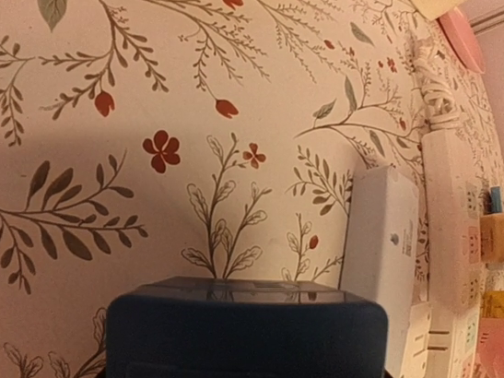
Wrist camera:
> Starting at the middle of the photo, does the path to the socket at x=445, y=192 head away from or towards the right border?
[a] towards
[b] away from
a
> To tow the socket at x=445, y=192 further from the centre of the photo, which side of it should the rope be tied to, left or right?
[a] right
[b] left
a
